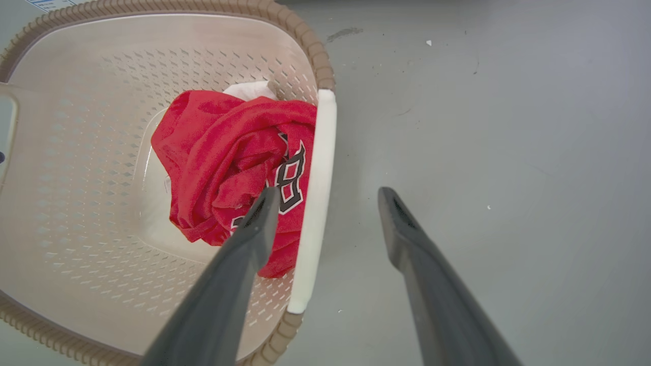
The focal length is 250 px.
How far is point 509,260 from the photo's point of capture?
0.849ft

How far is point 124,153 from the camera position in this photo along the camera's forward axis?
318 mm

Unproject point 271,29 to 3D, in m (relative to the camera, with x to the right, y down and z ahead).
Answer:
(-0.037, -0.111, 0.181)

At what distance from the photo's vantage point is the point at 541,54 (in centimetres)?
27.6

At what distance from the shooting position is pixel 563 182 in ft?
0.850

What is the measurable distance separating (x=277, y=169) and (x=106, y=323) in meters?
0.183

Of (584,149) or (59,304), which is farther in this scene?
(584,149)

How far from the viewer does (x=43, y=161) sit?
0.243 m

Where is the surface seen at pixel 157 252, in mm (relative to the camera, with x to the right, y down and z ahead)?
(-203, 89, 304)

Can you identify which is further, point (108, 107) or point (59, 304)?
point (108, 107)

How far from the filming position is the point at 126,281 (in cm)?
24.3

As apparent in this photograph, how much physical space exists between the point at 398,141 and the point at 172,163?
0.249m

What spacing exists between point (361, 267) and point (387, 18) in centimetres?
30.7

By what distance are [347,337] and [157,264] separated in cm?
23.0

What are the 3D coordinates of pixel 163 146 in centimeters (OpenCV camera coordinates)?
(-16.1, -3.4, 25.1)

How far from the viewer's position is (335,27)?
321 millimetres

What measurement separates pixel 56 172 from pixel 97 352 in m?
0.208

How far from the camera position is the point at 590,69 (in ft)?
0.871

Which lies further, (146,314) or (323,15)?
(323,15)

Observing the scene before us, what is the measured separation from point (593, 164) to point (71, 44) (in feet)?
1.763

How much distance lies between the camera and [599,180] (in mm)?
253
